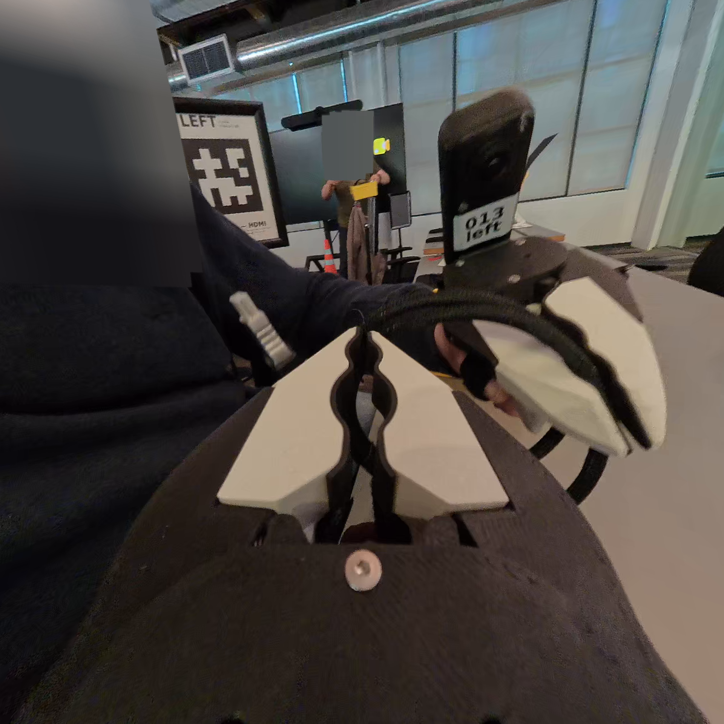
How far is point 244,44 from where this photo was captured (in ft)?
12.051

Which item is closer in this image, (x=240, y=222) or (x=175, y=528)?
(x=175, y=528)

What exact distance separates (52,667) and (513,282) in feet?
1.113

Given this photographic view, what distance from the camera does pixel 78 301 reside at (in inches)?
7.83

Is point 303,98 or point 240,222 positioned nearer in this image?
point 240,222

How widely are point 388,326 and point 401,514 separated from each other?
88 mm

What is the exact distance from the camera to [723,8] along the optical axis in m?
3.007

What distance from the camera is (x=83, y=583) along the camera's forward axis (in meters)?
0.182

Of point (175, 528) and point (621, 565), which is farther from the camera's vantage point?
point (621, 565)

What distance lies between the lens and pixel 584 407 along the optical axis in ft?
0.387

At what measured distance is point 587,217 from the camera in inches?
169.40

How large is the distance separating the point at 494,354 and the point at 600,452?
0.193 ft

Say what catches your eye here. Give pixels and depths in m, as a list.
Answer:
- silver HDMI plug (263, 333): 0.132 m

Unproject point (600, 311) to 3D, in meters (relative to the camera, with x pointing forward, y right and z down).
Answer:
(0.144, 0.113, -0.024)

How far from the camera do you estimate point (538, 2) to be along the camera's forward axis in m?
3.499

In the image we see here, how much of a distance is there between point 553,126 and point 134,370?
5.582 meters

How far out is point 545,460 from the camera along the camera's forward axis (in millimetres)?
346

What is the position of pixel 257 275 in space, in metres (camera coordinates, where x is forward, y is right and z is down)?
(0.345, -0.119, -0.098)
